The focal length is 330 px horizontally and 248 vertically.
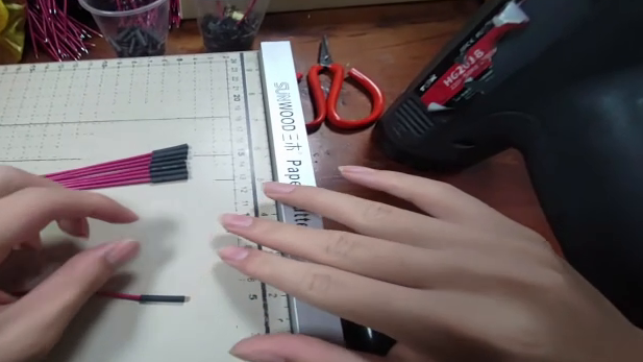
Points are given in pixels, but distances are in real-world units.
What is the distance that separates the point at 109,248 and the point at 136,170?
0.067 meters

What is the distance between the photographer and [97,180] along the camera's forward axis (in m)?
0.144

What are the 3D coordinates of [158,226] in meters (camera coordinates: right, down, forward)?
(-0.075, 0.028, 0.140)

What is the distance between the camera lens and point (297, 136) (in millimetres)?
184

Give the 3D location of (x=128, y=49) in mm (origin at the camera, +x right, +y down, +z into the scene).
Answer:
(-144, -138, 236)

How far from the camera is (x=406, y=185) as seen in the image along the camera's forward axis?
15.4 cm

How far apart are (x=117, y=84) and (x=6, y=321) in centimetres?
18.6

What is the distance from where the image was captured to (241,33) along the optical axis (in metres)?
0.263

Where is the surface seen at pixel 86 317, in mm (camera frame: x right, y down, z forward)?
(-95, 77, 106)

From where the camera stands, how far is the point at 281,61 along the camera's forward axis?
0.699 feet

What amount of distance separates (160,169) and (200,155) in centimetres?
2.5

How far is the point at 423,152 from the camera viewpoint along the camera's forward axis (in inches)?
9.25

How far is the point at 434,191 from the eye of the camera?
5.91 inches

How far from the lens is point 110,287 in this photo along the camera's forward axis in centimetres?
11.7

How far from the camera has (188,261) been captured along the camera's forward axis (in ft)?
0.445

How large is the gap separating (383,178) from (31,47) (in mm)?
319
